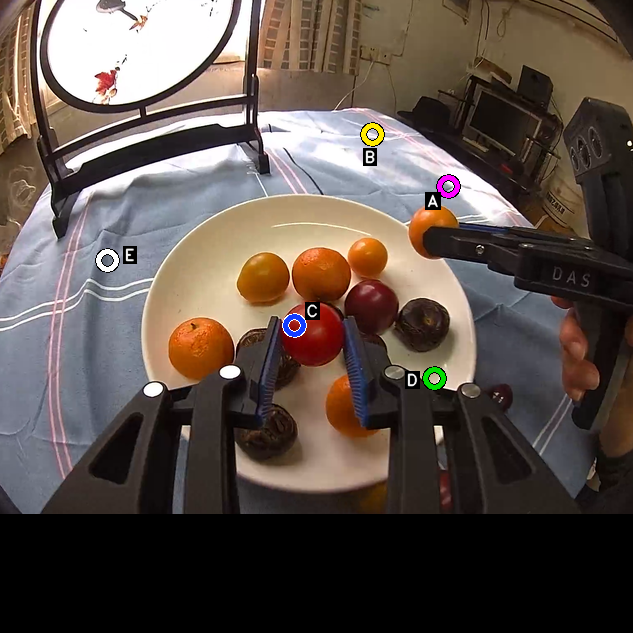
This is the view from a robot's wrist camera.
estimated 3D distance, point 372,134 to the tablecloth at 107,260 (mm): 575
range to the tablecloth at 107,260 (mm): 203
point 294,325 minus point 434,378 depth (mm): -54
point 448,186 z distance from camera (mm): 403
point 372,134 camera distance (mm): 546
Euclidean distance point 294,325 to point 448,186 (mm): 415
